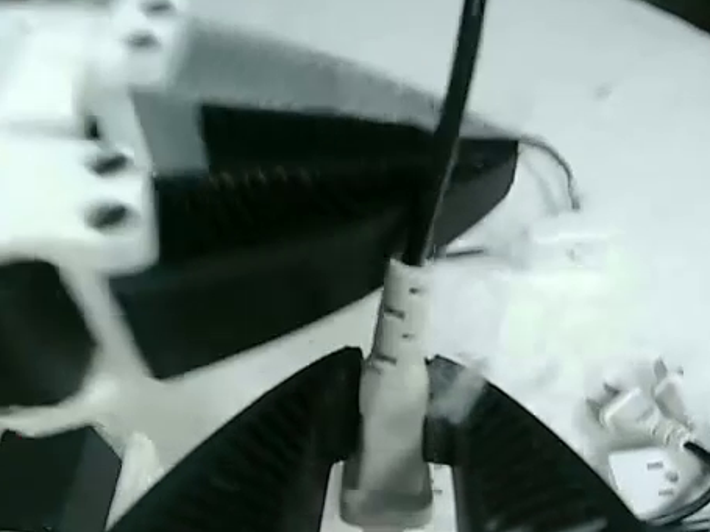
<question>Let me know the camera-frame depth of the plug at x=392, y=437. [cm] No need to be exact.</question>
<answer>I'd say 12cm.</answer>
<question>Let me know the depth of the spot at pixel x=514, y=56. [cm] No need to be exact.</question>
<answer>I'd say 53cm.</answer>
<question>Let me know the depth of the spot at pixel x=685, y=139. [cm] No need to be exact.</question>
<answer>I'd say 45cm.</answer>
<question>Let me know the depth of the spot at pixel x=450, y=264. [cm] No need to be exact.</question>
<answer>I'd say 40cm.</answer>
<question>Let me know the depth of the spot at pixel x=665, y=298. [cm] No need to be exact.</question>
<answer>I'd say 36cm.</answer>
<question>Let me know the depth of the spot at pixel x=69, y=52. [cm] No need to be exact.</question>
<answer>I'd say 13cm.</answer>
